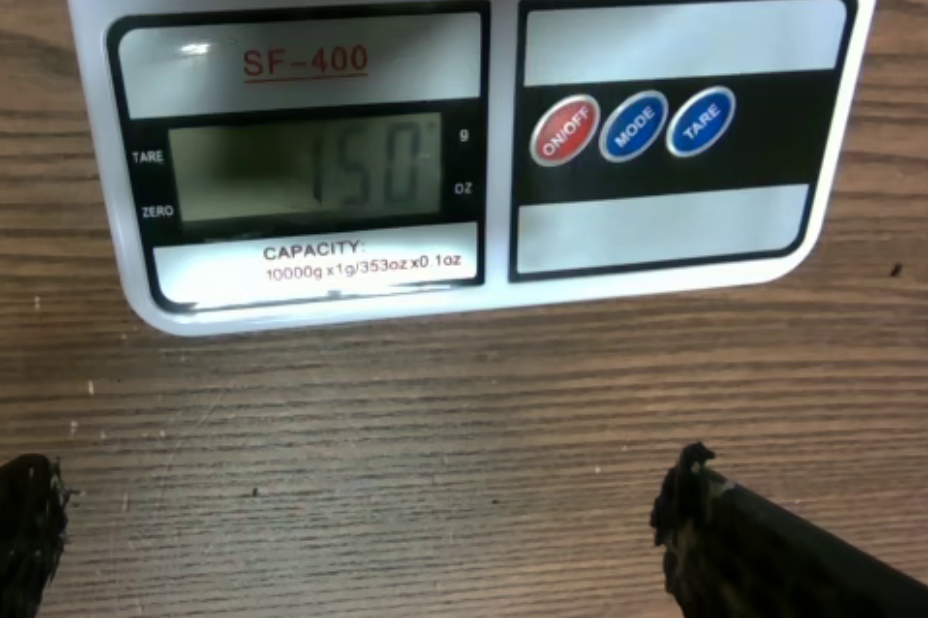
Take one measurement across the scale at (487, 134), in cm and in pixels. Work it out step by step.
True size: about 15.2 cm
Edges: (93, 128), (845, 128)
Apparent size = 845 - 93 = 752 px
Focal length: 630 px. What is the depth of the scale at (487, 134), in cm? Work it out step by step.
Distance = focal length * true size / apparent size = 630 * 15.2 / 752 = 12.7 cm
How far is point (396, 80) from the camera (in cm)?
11.8
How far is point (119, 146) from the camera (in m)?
0.12
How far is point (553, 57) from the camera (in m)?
0.12
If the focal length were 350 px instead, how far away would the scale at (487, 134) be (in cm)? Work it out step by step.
Distance = focal length * true size / apparent size = 350 * 15.2 / 752 = 7.1 cm
